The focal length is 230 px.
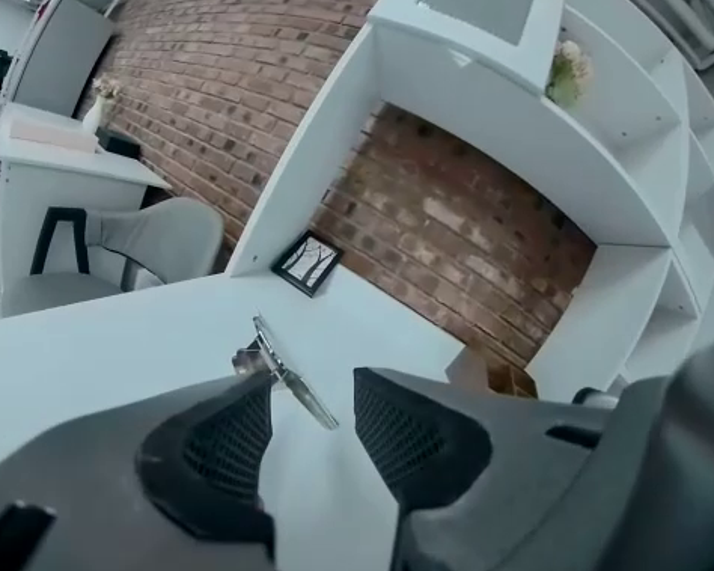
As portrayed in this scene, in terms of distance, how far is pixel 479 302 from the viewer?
0.621 metres

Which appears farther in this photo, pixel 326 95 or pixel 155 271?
pixel 155 271

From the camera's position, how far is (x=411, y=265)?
2.044ft

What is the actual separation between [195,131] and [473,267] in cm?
105.2

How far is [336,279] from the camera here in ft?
1.865

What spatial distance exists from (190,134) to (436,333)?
3.501 ft

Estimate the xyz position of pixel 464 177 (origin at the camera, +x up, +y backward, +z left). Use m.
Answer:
(0.283, -0.562, -0.299)

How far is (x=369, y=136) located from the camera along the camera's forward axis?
562 millimetres

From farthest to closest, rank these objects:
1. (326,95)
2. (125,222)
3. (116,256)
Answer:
(116,256) > (125,222) > (326,95)

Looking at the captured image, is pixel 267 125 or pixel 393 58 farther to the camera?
pixel 267 125

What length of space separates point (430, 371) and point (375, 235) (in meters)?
0.369

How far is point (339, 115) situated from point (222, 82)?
0.664 meters

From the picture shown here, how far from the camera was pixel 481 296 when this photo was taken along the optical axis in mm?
618

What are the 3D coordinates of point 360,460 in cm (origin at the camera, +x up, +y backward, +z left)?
(-18.1, -21.1, -1.0)

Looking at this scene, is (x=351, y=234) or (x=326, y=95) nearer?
(x=326, y=95)

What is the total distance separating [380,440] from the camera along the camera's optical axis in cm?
8.8

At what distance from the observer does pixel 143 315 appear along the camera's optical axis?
7.09 inches

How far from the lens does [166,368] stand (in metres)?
0.160

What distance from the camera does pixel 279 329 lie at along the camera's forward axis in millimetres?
329

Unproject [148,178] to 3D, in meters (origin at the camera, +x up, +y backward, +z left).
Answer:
(0.375, -0.547, 0.734)

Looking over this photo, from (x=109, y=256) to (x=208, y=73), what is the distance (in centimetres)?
81.1

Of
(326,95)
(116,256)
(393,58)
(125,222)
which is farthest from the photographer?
(116,256)

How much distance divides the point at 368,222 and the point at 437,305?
29.8 centimetres
